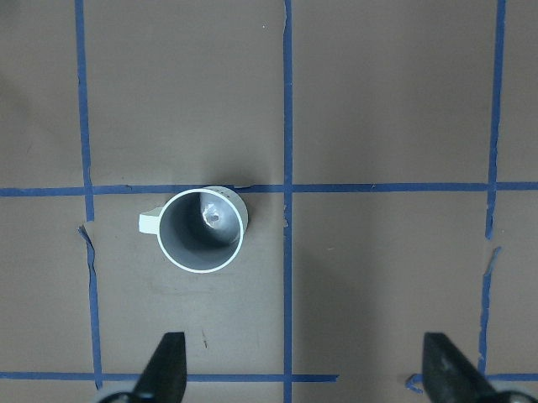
Measured from the fingertips, the cup at (x=198, y=227) is 32.6 cm away.
